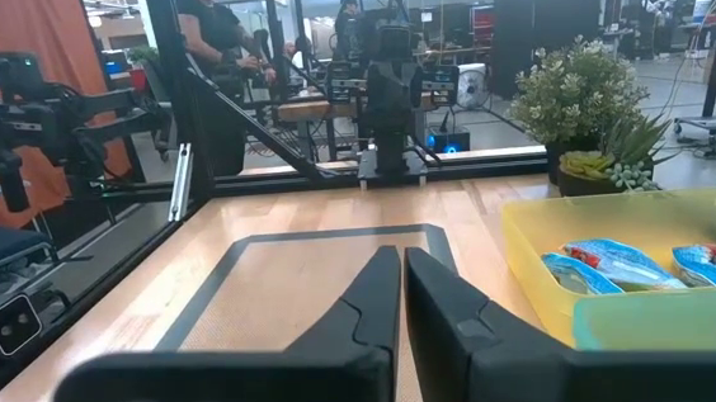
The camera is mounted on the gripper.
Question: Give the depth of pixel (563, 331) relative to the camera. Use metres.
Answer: 0.31 m

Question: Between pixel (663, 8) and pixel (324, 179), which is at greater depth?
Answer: pixel (663, 8)

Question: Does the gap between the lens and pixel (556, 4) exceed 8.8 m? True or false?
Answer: false

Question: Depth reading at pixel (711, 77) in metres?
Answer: 4.33 m

